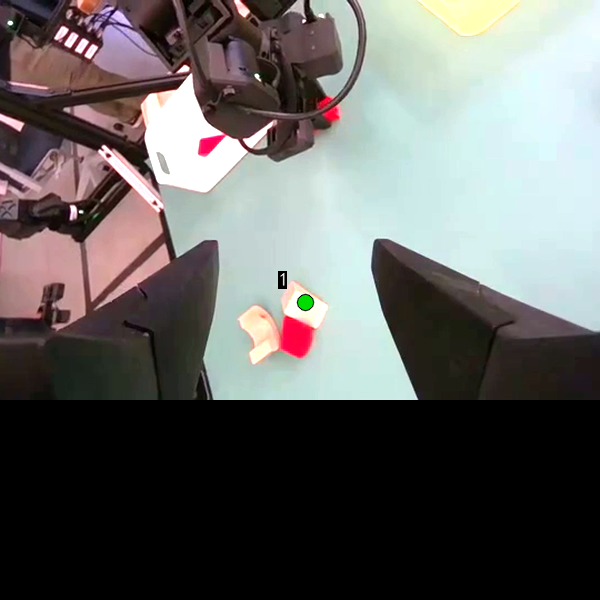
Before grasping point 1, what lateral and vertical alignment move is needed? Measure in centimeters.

right 2.9, then down 19.9

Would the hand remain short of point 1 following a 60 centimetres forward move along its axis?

no

